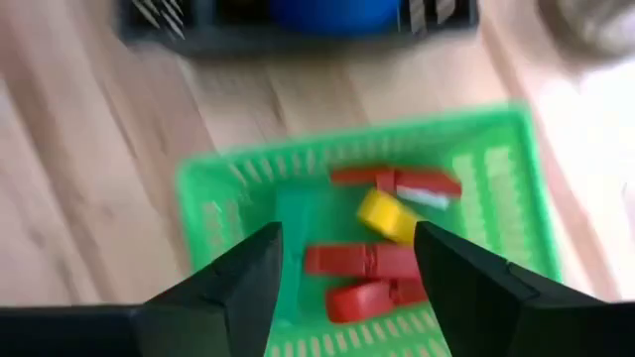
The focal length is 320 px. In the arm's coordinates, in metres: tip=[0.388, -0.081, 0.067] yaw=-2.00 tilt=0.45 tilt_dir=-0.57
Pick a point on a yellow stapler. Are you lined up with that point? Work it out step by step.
Yellow stapler: pixel (386, 215)
Where the gripper would land: (334, 222)
Offset right in the picture ≈ 0.026 m
Offset up in the picture ≈ 0.003 m
Picture right, in the arm's axes = (cos(yaw), sin(yaw)) = (cos(-2.00), sin(-2.00)) = (-0.416, -0.909)
Picture up, in the arm's axes = (-sin(yaw), cos(yaw)) = (0.909, -0.416)
Move = offset right × picture right + offset up × picture up = 0.026 × (-0.416, -0.909) + 0.003 × (0.909, -0.416) = (-0.008, -0.025) m
Goal = tip + move = (0.388, -0.081) + (-0.008, -0.025) = (0.380, -0.106) m
Distance to move = √((-0.008)² + (-0.025)²) = 0.026 m
Lined up (within 0.02 m)? 0.026 ≥ 0.02, so no
